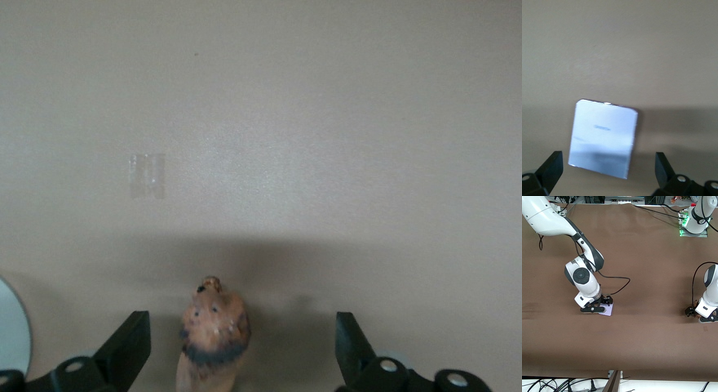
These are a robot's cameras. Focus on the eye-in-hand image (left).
Question: What about the orange-brown lion statue at 213,334, within 0.016 metres of the jaw tips?
Answer: no

